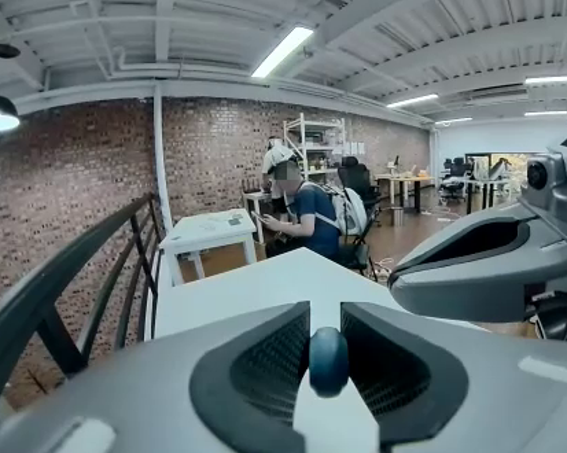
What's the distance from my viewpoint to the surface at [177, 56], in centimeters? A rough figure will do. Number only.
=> 246
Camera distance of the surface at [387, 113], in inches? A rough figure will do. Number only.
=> 181
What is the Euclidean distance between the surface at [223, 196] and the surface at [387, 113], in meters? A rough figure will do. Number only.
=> 4.70
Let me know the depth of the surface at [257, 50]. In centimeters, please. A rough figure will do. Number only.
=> 257
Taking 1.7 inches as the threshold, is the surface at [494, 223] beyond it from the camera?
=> yes
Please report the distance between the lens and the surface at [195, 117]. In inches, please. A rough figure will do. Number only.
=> 116
